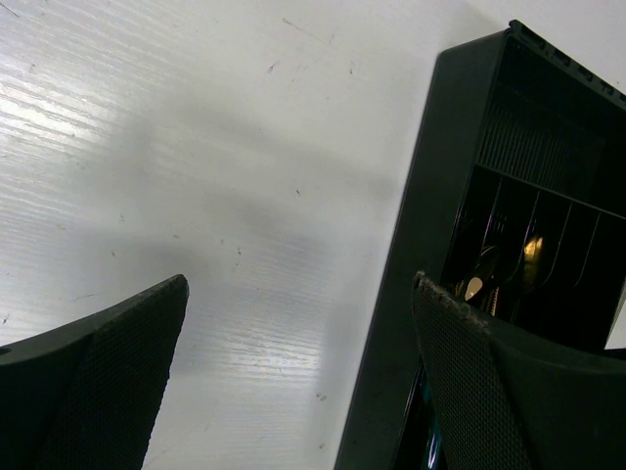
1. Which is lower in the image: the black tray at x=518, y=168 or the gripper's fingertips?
the gripper's fingertips
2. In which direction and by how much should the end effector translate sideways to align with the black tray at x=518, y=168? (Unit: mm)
167 millimeters right
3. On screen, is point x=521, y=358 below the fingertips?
yes
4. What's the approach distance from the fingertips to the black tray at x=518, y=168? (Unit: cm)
about 15 centimeters
